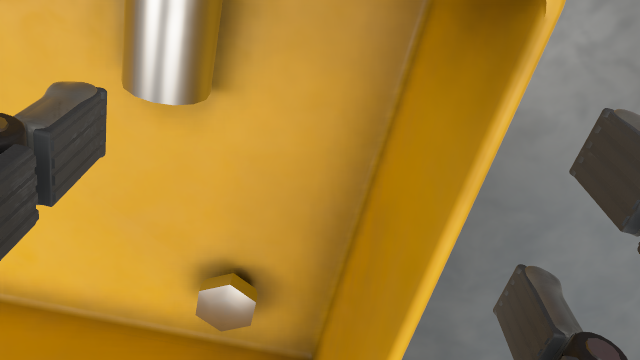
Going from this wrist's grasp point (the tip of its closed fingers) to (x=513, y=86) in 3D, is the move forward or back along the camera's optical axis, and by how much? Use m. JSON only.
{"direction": "forward", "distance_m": 0.036}

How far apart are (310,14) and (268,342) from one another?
314 millimetres

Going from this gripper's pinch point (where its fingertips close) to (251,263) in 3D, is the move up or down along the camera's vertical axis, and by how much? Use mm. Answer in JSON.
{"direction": "down", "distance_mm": 76}

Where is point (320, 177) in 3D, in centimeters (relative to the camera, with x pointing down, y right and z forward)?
(-0.2, 0.0, 40.2)

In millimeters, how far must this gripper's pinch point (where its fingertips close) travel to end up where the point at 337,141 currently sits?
241

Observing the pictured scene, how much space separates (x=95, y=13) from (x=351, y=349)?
28.5cm

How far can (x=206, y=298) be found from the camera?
0.43m

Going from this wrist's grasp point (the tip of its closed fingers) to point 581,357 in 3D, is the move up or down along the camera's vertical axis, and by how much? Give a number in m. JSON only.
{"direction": "down", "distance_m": 0.047}

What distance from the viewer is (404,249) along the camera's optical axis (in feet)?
0.88

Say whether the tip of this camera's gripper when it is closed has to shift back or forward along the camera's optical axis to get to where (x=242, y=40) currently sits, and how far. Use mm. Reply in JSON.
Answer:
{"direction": "forward", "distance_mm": 203}

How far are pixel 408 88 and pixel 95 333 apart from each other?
358mm

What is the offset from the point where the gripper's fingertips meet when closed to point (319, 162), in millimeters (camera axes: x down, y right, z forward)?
(-11, -4, 248)

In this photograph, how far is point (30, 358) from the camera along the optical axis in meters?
0.43

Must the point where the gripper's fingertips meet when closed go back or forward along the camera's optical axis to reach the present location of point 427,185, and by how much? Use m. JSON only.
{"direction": "forward", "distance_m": 0.105}

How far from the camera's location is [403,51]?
13.79 inches

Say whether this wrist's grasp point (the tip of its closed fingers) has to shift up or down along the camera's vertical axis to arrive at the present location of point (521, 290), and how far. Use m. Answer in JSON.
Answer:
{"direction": "down", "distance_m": 0.036}

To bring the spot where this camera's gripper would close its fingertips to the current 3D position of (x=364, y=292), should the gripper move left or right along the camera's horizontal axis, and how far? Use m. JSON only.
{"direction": "right", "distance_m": 0.026}

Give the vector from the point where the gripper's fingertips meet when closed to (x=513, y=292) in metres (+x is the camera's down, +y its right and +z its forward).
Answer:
(0.037, 0.057, 0.011)

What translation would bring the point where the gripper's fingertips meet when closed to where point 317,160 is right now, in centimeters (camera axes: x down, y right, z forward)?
(-1.3, -0.5, 24.8)

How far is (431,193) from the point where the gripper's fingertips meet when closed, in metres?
0.11
